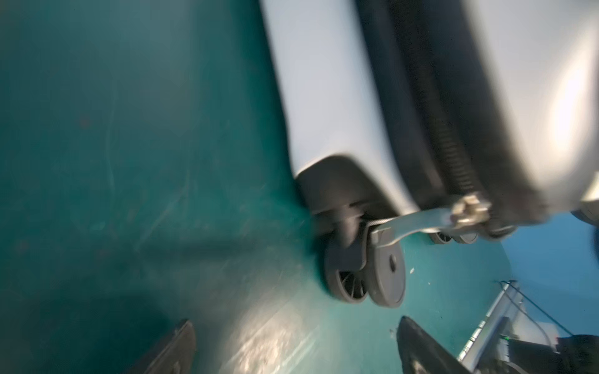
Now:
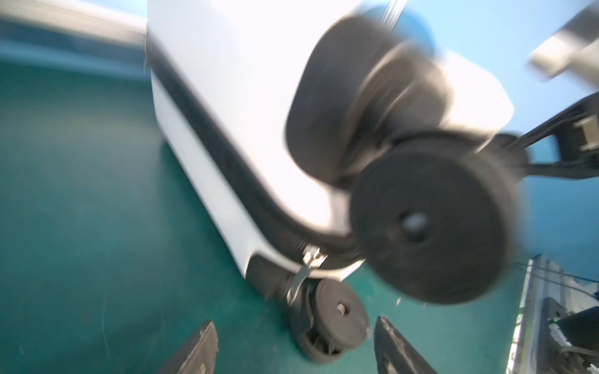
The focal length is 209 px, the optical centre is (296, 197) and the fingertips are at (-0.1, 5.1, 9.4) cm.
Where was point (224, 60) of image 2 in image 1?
out of view
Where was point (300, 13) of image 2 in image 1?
out of view
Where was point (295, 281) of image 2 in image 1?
[387, 220]
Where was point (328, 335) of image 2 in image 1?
[374, 285]
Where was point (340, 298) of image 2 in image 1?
[391, 253]
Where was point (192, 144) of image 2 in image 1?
out of view
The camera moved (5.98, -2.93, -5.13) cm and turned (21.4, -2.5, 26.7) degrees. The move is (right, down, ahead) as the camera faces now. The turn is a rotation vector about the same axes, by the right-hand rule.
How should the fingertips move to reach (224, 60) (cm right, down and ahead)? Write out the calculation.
In image 1: out of view, so can't triangulate
Depth by eye ≈ 13.6 cm
Right of the camera ≈ -4.7 cm
Down from the camera ≈ -8.3 cm
Offset = (right, down, depth) − fingertips = (-4.7, -8.3, 13.6) − (-0.1, 5.1, 9.4) = (-4.6, -13.4, 4.2) cm
Would closing now pinch that exact spot? no
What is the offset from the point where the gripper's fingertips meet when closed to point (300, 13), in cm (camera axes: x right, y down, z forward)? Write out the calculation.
In image 1: out of view, so can't triangulate
Depth by eye ≈ 9.1 cm
Right of the camera ≈ 0.2 cm
Down from the camera ≈ -7.5 cm
Offset = (right, down, depth) − fingertips = (0.2, -7.5, 9.1) − (-0.1, 5.1, 9.4) = (0.3, -12.6, -0.3) cm
Would closing now pinch that exact spot? no
